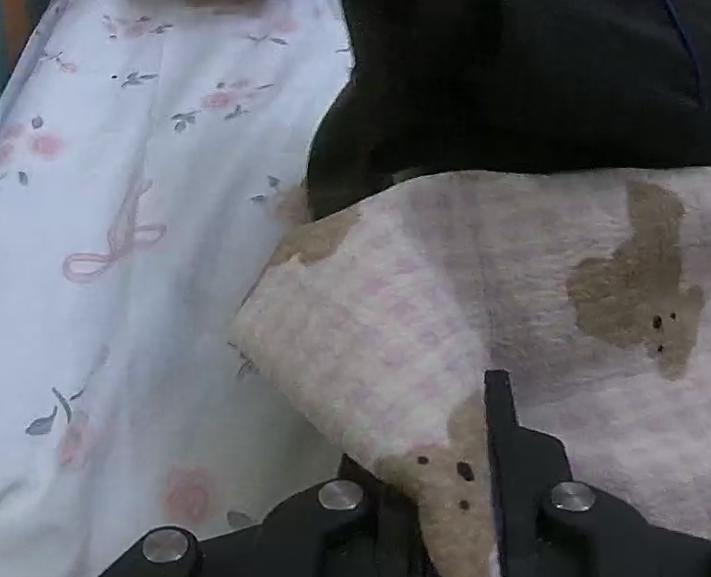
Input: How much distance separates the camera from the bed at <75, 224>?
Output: 234 millimeters
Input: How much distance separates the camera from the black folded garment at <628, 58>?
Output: 125 millimeters
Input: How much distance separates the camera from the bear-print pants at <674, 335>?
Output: 114 millimeters
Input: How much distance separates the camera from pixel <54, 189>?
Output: 244 millimeters
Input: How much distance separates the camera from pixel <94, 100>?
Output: 291 millimeters
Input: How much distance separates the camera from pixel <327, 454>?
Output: 188 millimeters
